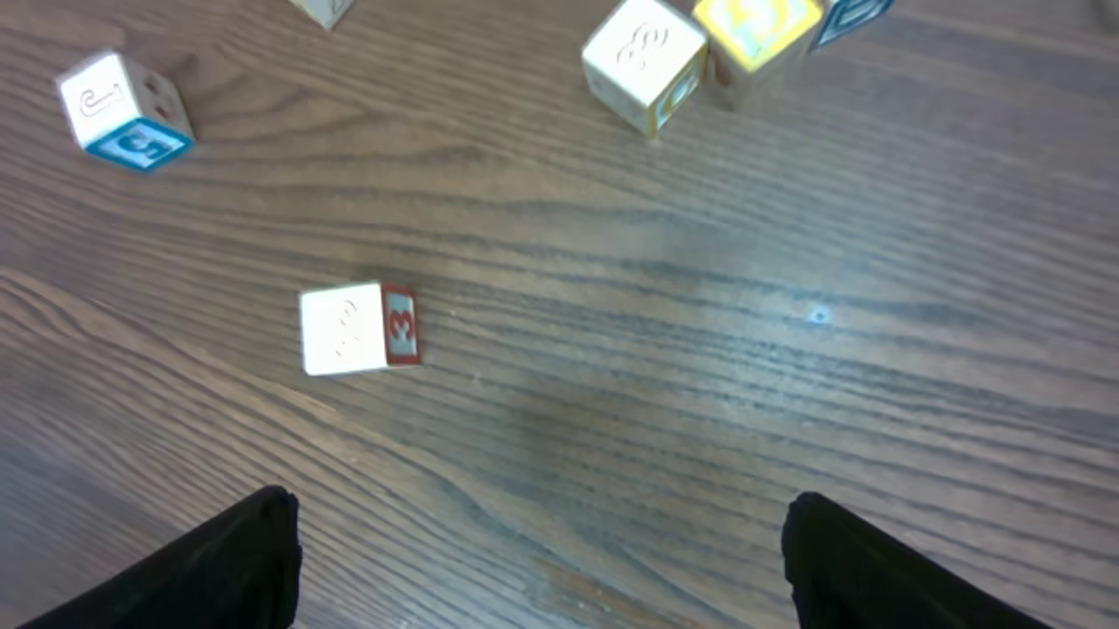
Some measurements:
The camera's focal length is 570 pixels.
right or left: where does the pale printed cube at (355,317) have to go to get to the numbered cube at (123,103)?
left

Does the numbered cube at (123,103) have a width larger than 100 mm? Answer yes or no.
no

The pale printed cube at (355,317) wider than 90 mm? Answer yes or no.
no

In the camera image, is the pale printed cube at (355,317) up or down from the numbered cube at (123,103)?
down

